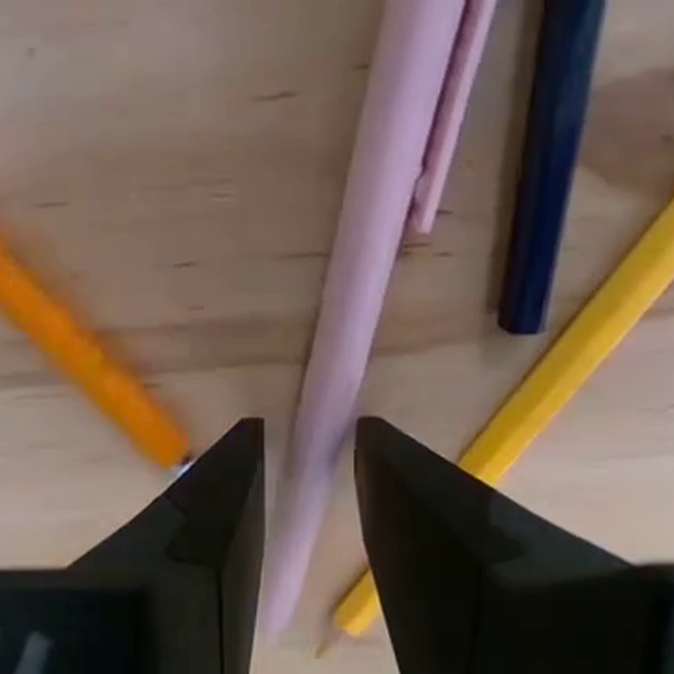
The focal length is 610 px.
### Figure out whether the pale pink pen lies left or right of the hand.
right

